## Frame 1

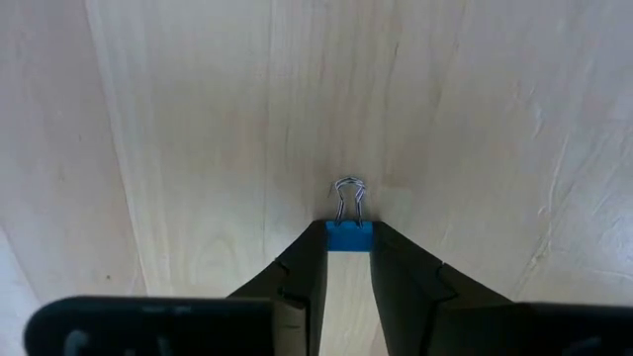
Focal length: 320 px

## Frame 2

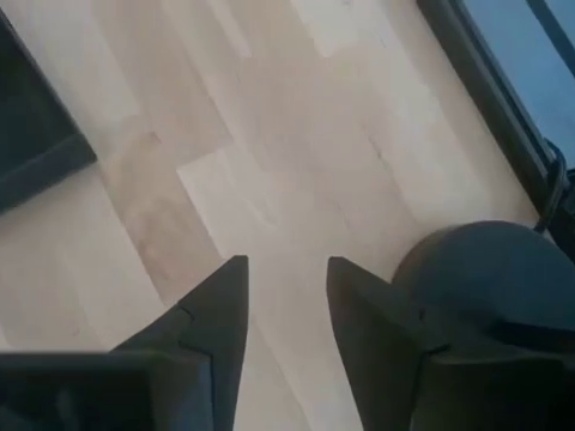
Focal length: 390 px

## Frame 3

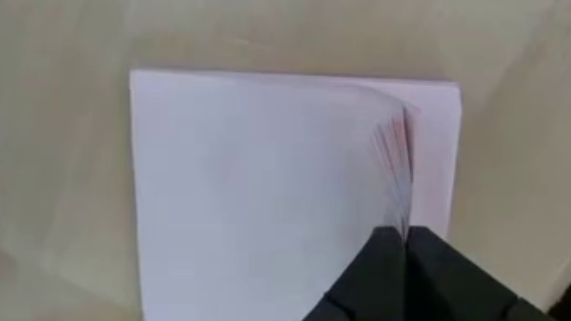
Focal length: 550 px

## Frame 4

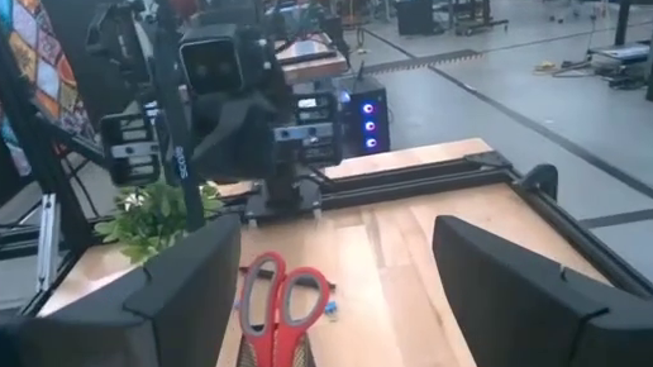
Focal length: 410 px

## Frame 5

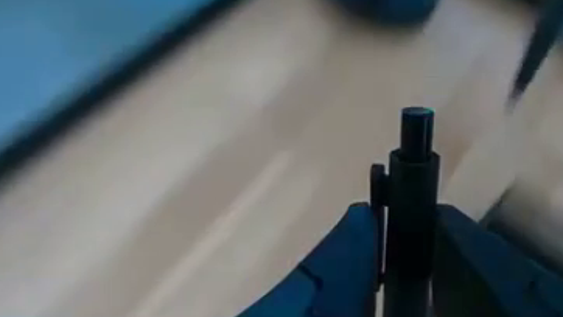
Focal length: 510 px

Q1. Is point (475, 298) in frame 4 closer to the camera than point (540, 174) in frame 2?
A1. yes

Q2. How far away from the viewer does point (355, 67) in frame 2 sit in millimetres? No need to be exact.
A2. 306 mm

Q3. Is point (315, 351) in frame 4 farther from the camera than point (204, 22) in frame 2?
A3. yes

